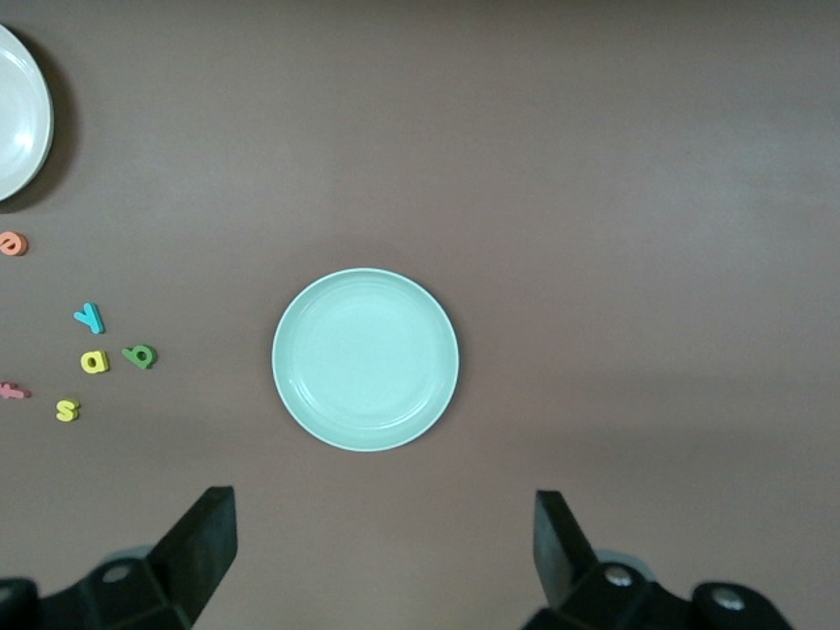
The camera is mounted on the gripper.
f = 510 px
### Planning a pinch grasp on the blue plate @ (365, 344): how wide is it, in centimeters? Round it.
20 cm.

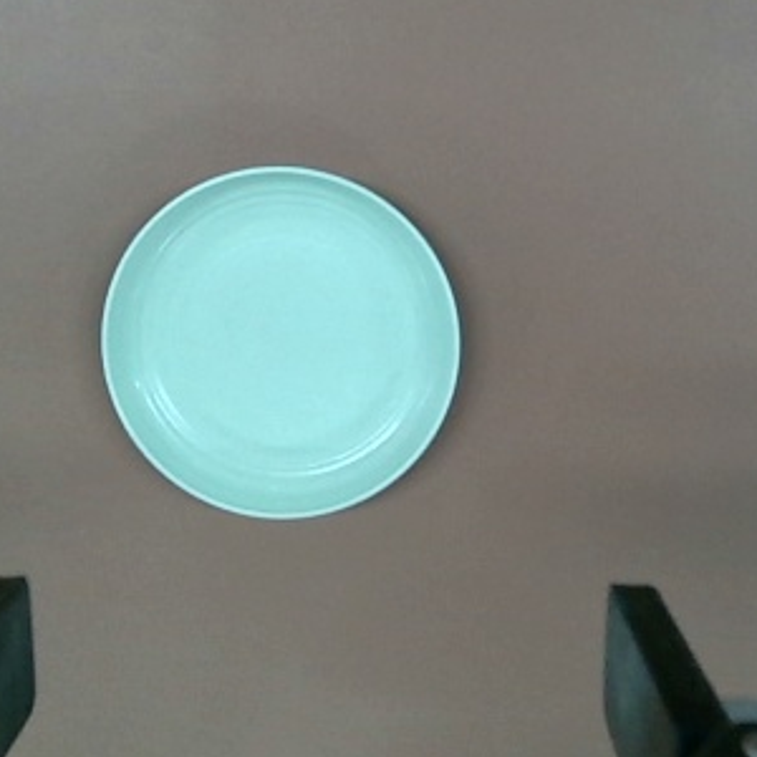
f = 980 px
### Planning a pinch grasp on the round blue plate @ (281, 321): how wide is it, in centimeters? Round it.
20 cm.

